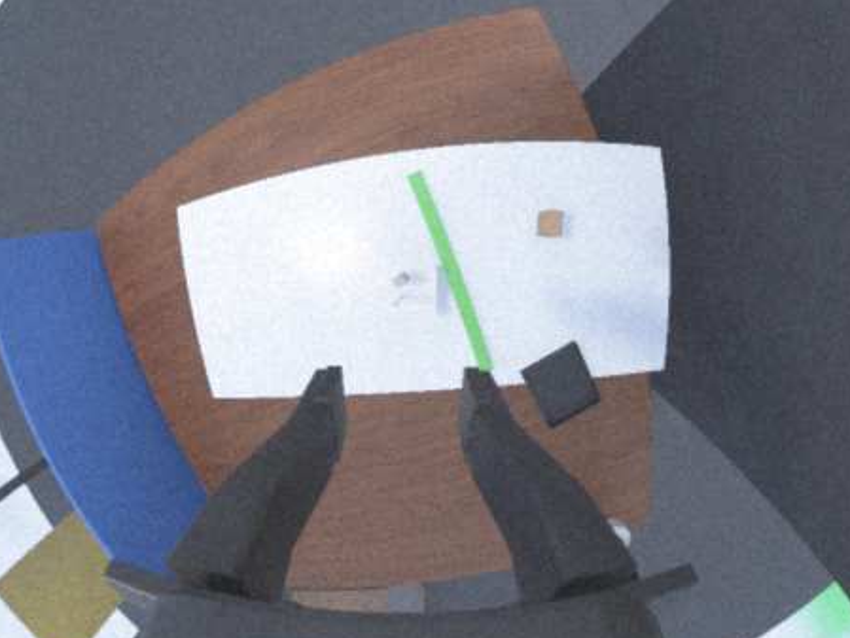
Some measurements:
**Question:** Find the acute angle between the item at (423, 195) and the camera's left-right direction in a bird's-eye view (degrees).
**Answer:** about 69°

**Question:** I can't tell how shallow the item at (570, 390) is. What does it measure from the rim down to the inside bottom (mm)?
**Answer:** about 9 mm

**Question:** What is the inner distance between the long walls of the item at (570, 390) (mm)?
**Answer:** about 73 mm

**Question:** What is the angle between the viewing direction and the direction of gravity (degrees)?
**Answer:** about 13°

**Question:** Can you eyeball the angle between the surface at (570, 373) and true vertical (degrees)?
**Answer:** about 90°

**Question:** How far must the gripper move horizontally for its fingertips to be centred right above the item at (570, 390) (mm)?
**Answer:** about 194 mm

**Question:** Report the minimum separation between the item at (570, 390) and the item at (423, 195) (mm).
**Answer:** about 31 mm

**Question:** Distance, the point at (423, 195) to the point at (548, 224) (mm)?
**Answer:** about 137 mm

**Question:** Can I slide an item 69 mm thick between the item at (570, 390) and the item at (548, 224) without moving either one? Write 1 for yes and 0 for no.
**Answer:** 1

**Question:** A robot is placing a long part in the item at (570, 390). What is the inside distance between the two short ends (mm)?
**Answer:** about 86 mm

